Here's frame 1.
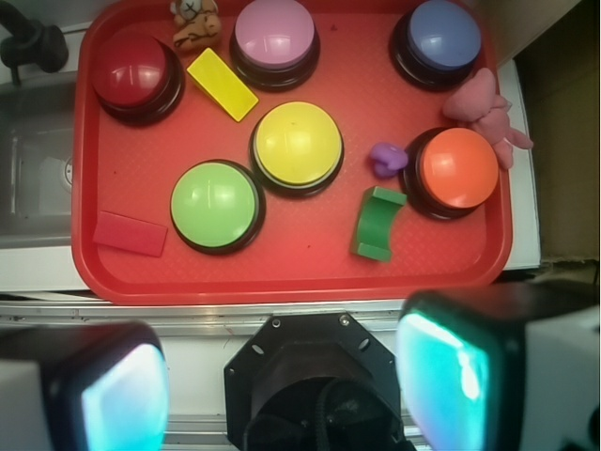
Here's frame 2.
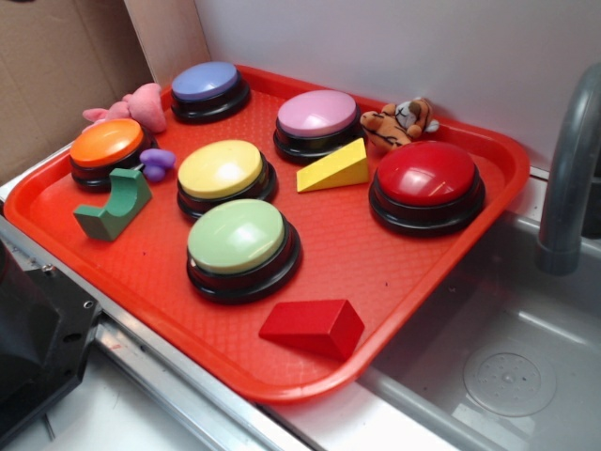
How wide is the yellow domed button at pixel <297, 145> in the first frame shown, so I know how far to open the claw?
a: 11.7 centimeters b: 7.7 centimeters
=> b
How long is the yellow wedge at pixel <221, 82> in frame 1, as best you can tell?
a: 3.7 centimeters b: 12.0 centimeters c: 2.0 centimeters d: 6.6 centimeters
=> d
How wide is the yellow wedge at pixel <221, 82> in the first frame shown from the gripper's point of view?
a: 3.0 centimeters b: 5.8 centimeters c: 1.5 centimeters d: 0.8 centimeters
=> a
